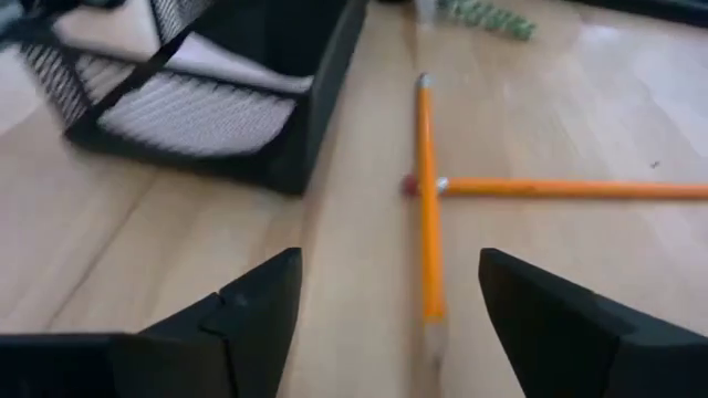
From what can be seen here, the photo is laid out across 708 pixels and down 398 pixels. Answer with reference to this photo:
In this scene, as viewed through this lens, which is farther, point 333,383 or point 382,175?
point 382,175

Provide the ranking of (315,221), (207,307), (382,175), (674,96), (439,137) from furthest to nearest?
1. (674,96)
2. (439,137)
3. (382,175)
4. (315,221)
5. (207,307)

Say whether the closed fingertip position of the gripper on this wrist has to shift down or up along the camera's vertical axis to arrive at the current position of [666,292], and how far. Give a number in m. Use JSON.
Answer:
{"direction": "down", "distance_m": 0.021}

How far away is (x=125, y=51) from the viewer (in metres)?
0.210

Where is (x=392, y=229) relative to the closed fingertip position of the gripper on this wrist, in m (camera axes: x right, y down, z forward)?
(0.005, -0.006, 0.043)

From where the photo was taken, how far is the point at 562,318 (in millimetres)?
68

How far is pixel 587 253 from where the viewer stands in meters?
0.160

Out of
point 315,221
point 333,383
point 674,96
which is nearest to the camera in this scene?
point 333,383

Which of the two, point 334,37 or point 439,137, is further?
point 439,137

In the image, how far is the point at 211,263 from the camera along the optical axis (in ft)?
0.423

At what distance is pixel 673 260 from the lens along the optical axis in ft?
0.540

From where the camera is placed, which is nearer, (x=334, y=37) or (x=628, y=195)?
(x=334, y=37)

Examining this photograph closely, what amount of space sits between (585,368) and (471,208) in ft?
0.359

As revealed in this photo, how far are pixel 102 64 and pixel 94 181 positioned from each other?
49 millimetres

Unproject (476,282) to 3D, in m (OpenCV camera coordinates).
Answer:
(0.048, 0.032, 0.141)

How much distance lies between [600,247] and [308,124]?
0.471 ft

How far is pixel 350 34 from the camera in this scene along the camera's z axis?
0.198 metres

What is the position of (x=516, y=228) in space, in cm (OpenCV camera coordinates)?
(7.4, 1.3, 16.3)

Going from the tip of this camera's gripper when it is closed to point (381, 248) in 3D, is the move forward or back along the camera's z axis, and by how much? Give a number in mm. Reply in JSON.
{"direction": "forward", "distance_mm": 35}

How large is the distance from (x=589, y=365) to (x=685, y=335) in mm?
15

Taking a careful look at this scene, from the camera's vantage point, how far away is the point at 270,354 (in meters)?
0.079

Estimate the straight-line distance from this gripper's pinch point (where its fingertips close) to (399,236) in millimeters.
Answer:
42

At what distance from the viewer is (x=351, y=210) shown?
0.510ft

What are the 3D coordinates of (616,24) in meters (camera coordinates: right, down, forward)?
(0.285, -0.192, 0.385)

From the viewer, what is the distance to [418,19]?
0.309 m

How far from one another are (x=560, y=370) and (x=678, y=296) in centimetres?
12.8

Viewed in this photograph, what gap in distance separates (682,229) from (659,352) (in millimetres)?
181
